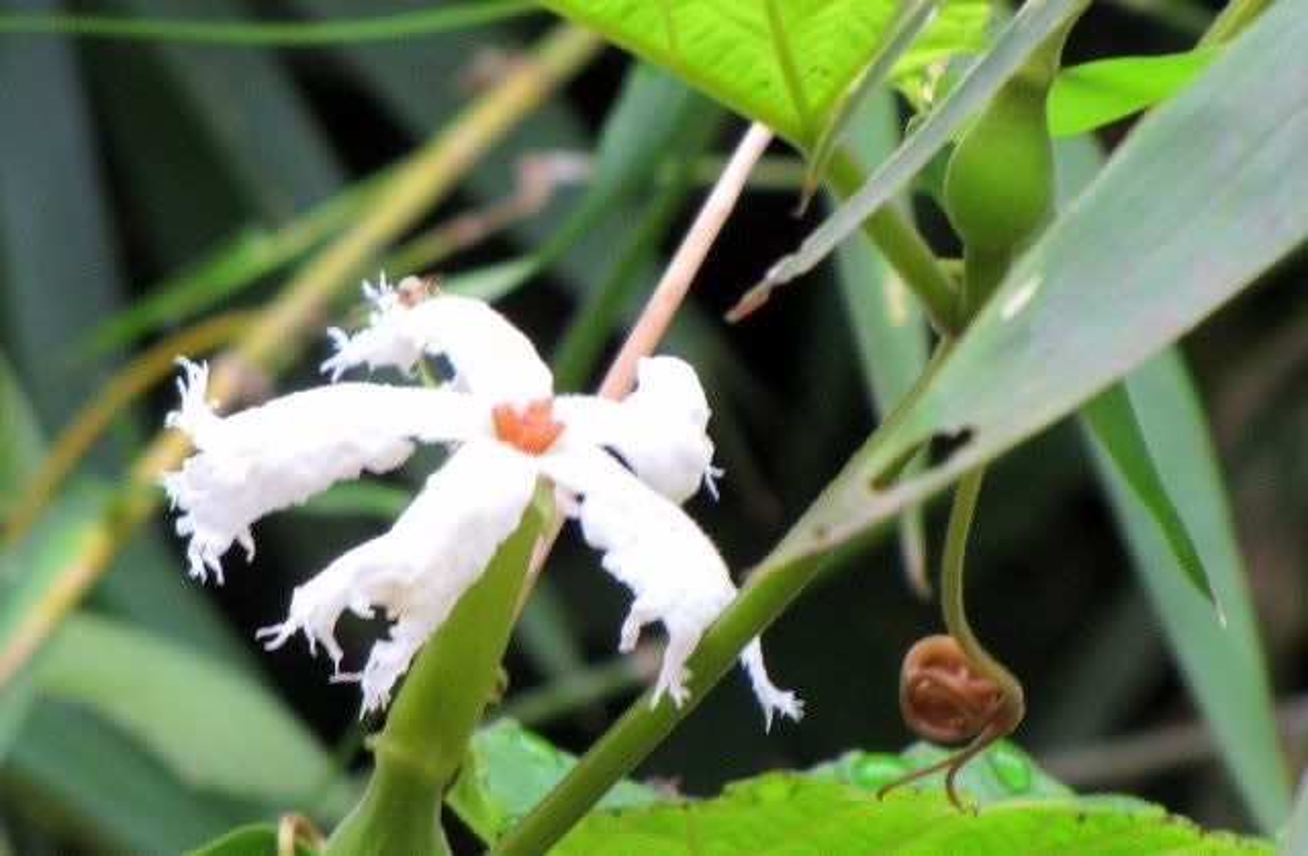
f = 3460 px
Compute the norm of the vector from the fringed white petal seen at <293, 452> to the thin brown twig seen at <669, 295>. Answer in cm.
I'd say 7.1 centimeters.
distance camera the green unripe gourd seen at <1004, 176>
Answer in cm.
Close to 24.4 centimeters.
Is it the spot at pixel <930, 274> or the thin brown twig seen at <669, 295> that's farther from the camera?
That would be the thin brown twig seen at <669, 295>.
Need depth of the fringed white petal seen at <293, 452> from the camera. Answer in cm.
About 24.3 centimeters from the camera.
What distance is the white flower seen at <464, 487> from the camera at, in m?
0.239 meters or so.
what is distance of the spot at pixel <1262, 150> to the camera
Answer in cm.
It's roughly 21.5 centimeters from the lens.
